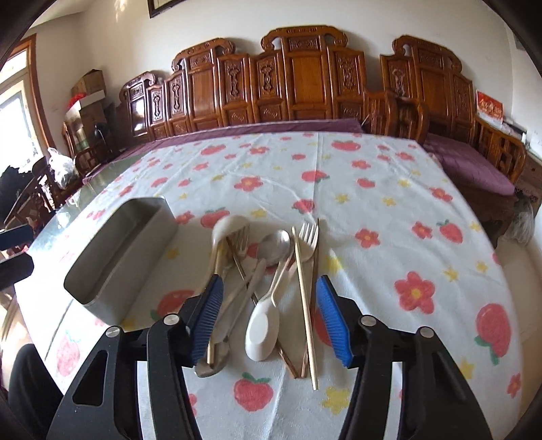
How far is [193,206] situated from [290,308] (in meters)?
0.258

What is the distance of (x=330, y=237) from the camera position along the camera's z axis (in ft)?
0.868

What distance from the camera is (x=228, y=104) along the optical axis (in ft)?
3.828

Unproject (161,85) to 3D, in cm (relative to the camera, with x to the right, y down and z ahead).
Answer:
(-84.3, -111.8, 118.2)

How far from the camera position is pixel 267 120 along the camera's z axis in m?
1.177

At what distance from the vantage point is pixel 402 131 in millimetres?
693

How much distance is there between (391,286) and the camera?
19.7cm

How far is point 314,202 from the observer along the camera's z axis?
1.059 ft

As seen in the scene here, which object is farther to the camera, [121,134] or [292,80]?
[121,134]

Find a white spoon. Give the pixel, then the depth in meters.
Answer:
(265, 325), 0.173 meters

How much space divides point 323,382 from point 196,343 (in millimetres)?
136

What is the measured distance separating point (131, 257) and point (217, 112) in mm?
1295

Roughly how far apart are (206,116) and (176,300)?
1373mm

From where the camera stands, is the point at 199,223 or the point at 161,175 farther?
the point at 161,175

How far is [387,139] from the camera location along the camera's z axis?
509 millimetres

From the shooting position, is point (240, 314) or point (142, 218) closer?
point (240, 314)

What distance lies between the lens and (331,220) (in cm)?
28.8

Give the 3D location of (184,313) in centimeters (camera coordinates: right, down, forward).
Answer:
(-3.7, 3.7, 8.0)
